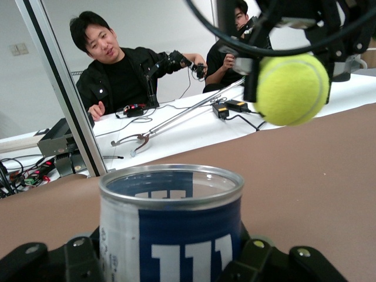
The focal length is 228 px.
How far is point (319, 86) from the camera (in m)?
0.21
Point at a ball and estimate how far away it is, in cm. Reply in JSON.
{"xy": [292, 89], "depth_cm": 21.6}
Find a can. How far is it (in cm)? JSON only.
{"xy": [171, 217], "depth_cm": 8.6}
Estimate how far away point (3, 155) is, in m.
0.97
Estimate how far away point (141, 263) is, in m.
0.09
